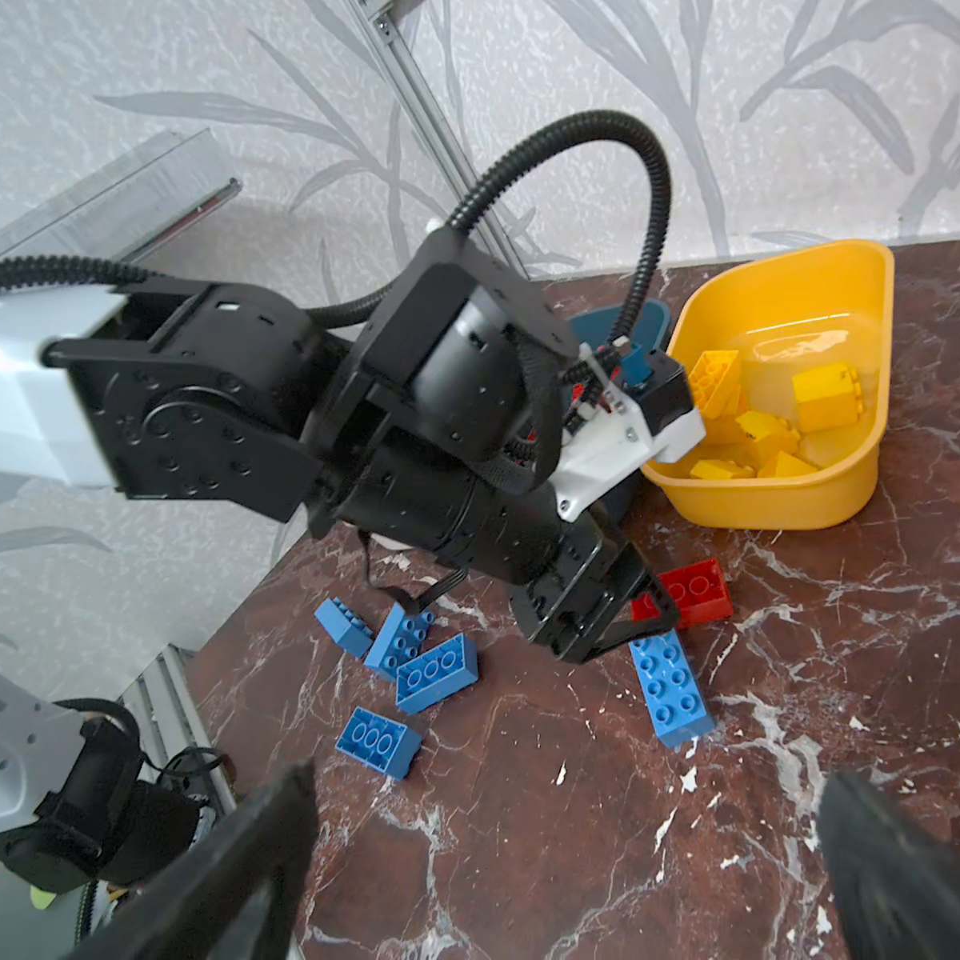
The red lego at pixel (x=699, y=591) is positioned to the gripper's right.
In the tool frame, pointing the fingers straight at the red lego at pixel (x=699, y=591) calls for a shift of 9.7 cm to the right and 13.6 cm down.
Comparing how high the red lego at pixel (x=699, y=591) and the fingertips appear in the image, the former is higher.
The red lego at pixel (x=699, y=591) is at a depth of 36.2 cm.
